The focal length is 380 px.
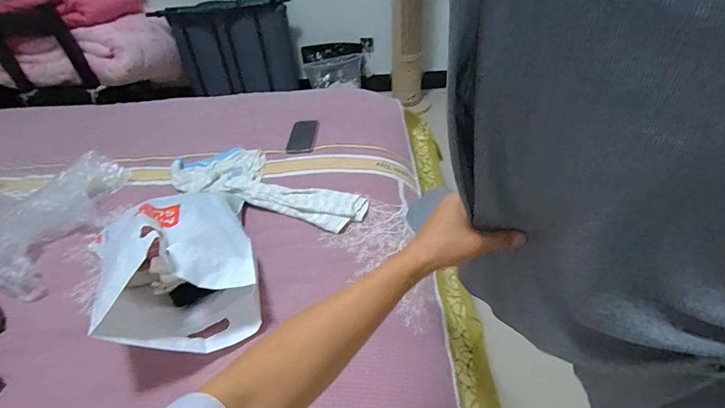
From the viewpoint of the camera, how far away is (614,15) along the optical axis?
0.207 m

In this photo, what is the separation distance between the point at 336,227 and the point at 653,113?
2.184 feet

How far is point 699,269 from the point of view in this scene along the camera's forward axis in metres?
0.247

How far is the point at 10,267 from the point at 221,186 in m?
0.429

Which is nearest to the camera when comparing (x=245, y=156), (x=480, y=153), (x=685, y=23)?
(x=685, y=23)

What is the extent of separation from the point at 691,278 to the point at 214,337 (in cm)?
63.6

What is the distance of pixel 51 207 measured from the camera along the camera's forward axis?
2.834 ft

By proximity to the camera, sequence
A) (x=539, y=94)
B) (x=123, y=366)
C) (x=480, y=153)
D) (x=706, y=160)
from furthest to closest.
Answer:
(x=123, y=366) → (x=480, y=153) → (x=539, y=94) → (x=706, y=160)

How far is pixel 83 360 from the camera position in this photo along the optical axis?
0.664 m

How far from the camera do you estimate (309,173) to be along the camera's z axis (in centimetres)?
103.9

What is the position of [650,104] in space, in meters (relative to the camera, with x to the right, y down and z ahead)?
(0.163, -0.056, 0.213)

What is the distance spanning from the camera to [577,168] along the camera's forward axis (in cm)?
26.6

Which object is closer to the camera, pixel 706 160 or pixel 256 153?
pixel 706 160

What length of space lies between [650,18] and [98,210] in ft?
3.401

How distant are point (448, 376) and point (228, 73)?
2144 millimetres

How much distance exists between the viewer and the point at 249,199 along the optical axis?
900 millimetres

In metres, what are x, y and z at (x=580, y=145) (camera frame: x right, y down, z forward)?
(0.148, -0.040, 0.257)

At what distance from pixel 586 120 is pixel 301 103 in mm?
1162

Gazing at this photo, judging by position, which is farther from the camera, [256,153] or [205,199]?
[256,153]

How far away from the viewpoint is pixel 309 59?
2424 mm

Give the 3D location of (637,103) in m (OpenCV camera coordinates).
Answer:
(0.159, -0.058, 0.218)

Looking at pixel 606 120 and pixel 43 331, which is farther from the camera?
pixel 43 331

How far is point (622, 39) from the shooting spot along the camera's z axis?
20.9 cm
